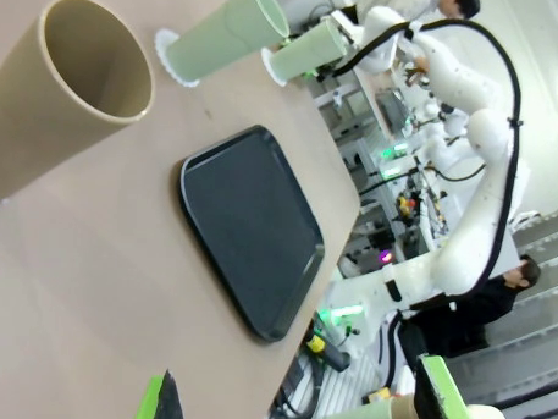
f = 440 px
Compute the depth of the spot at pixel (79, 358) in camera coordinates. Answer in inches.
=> 12.5 in
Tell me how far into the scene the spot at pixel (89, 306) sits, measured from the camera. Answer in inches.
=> 13.7 in
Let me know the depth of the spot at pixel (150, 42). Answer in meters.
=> 0.572 m
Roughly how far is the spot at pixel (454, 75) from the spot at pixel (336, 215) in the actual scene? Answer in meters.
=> 0.430 m
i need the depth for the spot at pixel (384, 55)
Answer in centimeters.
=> 108.7 cm
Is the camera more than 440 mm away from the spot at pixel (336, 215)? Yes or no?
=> yes
